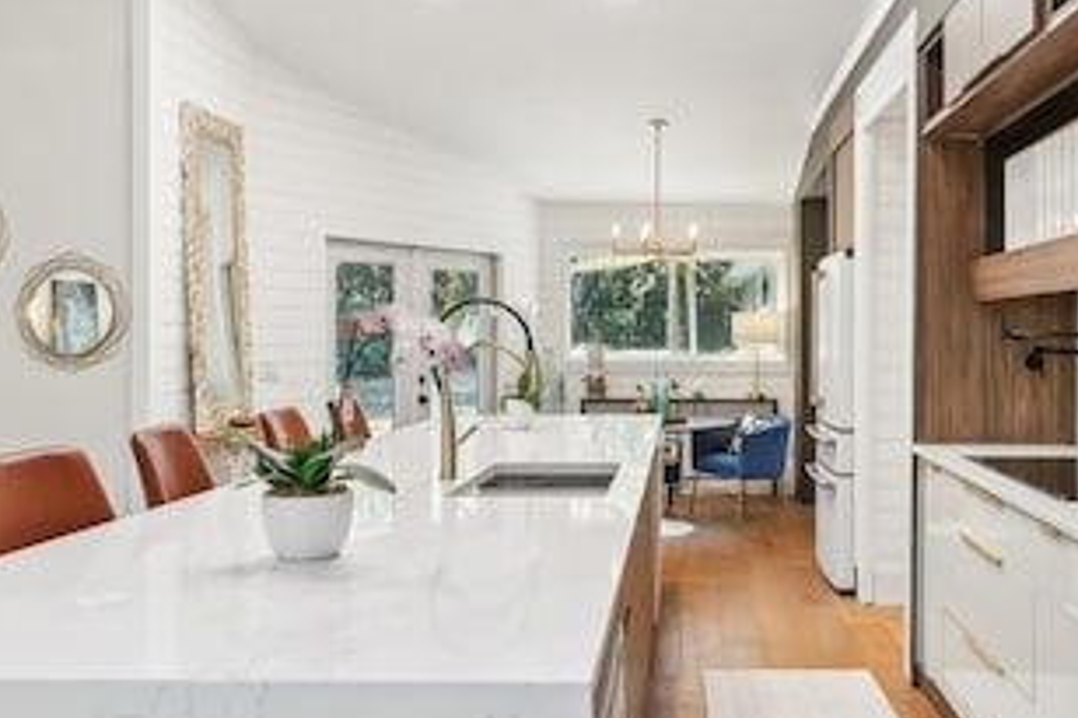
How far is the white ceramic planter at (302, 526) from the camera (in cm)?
179.6
